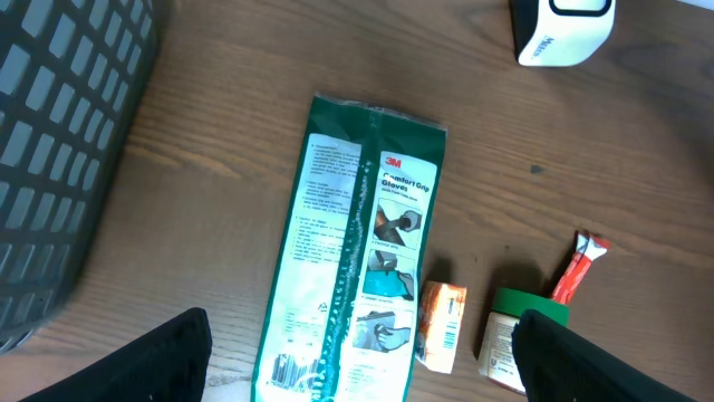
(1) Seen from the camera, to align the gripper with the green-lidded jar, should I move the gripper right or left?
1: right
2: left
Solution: 1
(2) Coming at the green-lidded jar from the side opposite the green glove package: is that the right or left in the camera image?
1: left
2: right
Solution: 2
